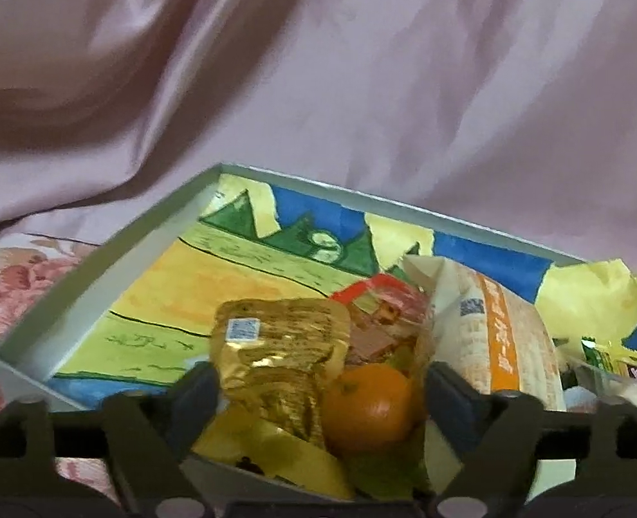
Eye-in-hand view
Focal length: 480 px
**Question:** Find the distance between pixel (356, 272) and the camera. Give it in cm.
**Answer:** 32.8

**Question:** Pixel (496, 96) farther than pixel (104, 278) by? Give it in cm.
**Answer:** 13.6

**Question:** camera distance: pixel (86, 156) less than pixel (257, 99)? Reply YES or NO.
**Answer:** YES

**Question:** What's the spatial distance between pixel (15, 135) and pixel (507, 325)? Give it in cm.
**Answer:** 33.5

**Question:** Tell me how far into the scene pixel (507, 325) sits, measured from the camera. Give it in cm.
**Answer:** 18.4

